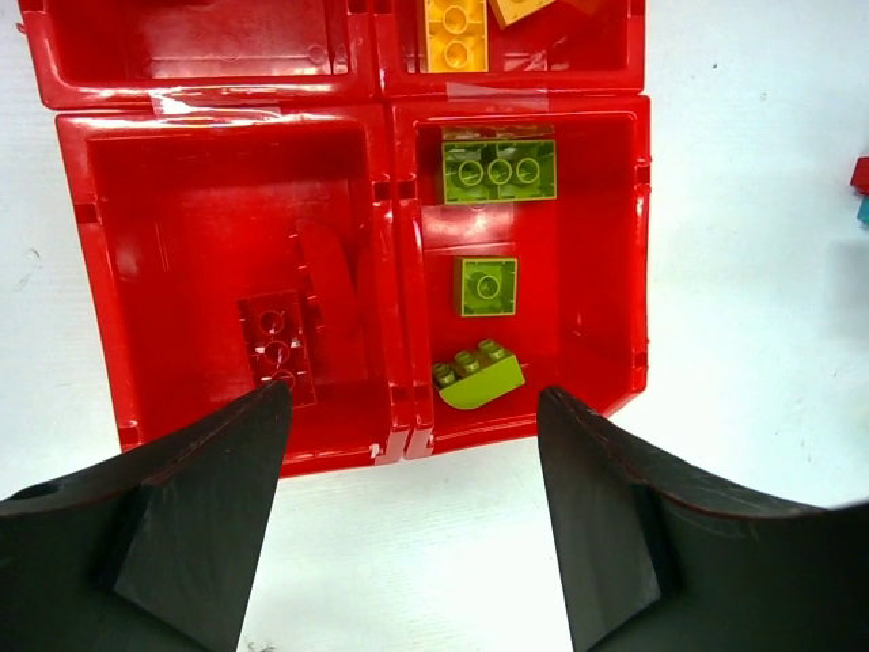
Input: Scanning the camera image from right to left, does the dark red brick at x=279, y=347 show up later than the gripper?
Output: yes
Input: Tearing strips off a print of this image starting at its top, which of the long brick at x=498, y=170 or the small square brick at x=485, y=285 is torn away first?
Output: the long brick
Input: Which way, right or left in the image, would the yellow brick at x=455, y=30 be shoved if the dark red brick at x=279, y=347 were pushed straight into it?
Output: right
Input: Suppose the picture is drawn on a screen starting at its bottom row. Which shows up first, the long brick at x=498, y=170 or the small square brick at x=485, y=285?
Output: the small square brick
